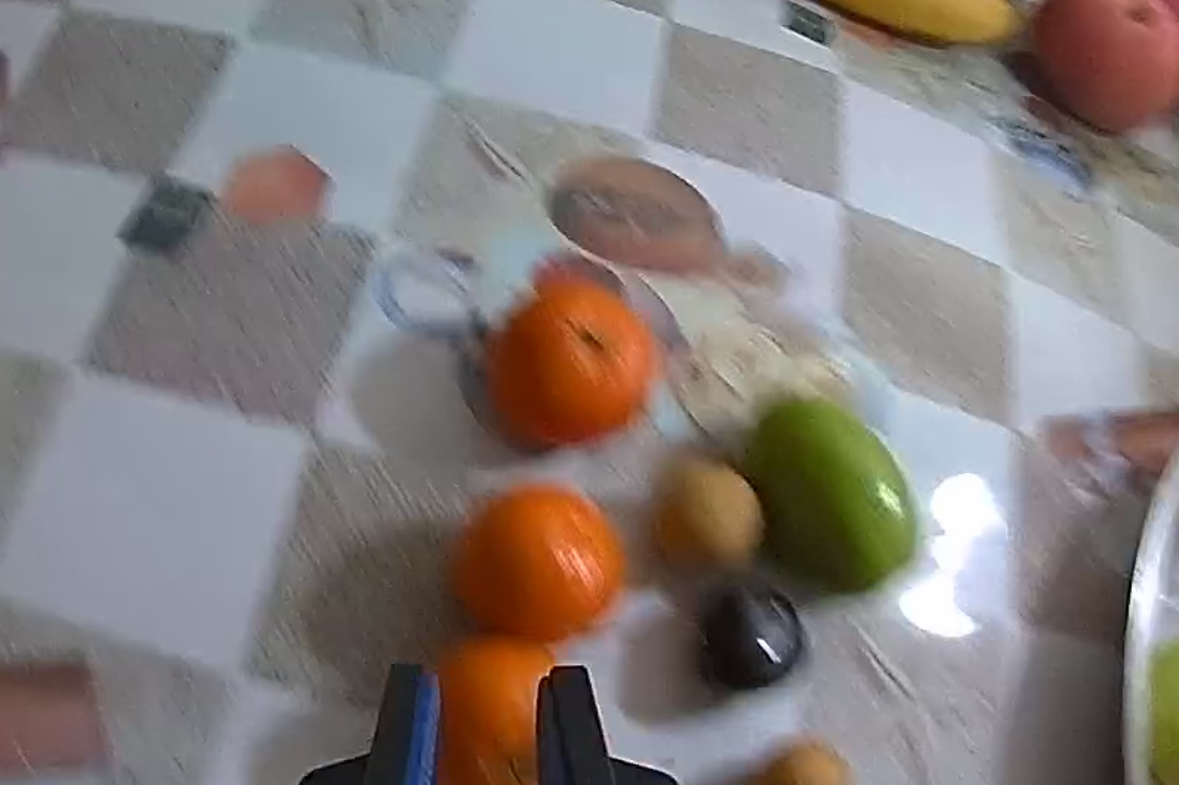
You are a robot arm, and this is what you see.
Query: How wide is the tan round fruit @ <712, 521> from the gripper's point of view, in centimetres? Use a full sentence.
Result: The tan round fruit @ <712, 521> is roughly 2.5 centimetres across.
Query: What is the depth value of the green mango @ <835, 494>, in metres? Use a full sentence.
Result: The green mango @ <835, 494> has a depth from the camera of 0.195 metres.
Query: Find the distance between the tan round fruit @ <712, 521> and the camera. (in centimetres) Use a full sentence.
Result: The tan round fruit @ <712, 521> appears at a camera distance of 20.1 centimetres.
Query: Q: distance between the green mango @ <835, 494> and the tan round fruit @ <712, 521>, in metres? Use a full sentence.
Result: A string stretched from the green mango @ <835, 494> to the tan round fruit @ <712, 521> would measure 0.029 metres.
